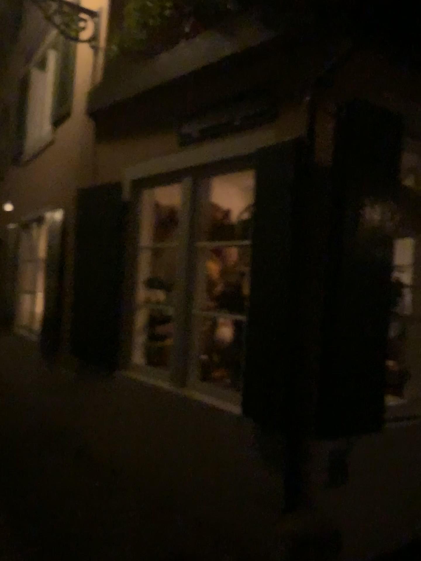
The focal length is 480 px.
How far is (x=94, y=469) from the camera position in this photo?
3.74 metres

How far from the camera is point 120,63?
4008mm

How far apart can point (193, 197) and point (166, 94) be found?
820 millimetres

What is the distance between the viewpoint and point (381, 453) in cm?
267

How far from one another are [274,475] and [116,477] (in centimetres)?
152

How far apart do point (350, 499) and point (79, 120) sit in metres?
4.13

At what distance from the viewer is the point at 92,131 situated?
4.45 metres

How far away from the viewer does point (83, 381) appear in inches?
170

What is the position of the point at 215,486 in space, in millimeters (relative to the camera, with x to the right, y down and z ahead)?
(32, 1303, 2928)

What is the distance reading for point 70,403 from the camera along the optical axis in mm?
4465

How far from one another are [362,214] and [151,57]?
2.14 m

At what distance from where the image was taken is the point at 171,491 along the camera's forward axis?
10.6 ft

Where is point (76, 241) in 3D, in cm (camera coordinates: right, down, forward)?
(-122, -31, 437)

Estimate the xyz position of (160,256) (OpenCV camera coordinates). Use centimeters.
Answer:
(-44, -16, 420)

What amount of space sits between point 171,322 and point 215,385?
2.00 feet

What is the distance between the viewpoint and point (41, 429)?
4711 millimetres

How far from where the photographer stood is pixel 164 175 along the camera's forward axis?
356cm

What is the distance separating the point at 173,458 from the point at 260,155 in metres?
2.07
